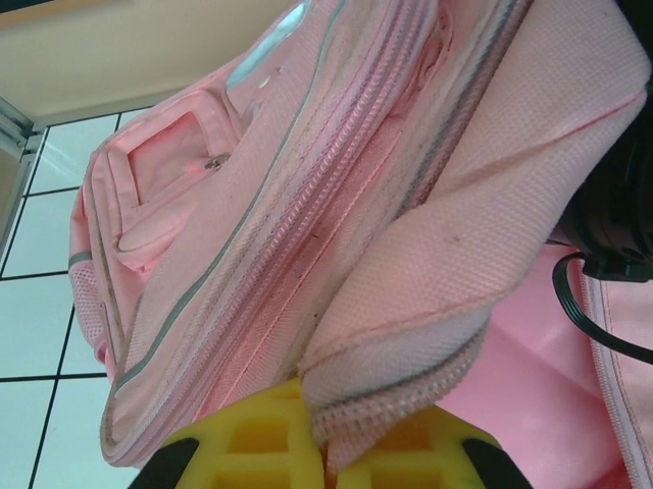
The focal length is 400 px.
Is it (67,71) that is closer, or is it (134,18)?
(134,18)

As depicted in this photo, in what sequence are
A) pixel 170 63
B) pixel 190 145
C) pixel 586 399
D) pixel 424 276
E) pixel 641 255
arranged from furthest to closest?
pixel 170 63
pixel 190 145
pixel 586 399
pixel 641 255
pixel 424 276

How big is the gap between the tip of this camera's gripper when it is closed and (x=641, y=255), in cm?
9.3

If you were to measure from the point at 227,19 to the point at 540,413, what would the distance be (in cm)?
43.2

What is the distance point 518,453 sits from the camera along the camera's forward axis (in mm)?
224

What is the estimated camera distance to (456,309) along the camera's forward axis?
6.2cm

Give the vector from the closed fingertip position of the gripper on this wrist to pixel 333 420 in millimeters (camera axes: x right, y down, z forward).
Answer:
(0, -7, -32)

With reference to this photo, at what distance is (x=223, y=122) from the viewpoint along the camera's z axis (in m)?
0.320

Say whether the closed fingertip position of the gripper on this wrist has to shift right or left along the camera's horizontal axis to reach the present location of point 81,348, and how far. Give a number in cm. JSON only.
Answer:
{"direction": "left", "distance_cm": 21.8}

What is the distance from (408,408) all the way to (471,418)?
0.205 meters

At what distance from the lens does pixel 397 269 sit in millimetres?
67

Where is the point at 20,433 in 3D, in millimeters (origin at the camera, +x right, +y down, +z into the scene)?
(-255, 157, 336)

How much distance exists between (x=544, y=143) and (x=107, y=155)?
34.2 cm

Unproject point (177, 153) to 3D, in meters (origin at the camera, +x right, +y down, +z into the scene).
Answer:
(-0.117, -0.075, 0.320)

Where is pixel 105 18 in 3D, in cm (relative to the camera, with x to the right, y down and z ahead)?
(-22.1, -23.1, 40.4)

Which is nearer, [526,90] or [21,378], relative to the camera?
[526,90]

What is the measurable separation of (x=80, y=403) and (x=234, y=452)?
13.72 inches

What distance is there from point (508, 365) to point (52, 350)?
37.8 centimetres

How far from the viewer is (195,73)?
1.515ft

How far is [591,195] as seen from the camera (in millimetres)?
113

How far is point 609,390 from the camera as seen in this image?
8.17 inches

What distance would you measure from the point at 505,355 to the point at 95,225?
0.295 metres

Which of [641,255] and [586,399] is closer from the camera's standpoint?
[641,255]

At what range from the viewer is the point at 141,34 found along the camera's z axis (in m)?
0.419

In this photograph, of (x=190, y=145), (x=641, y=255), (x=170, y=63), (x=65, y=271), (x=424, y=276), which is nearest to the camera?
(x=424, y=276)

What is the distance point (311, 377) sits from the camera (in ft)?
0.218

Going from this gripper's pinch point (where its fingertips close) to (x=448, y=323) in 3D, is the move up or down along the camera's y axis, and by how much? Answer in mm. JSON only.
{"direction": "up", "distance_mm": 22}
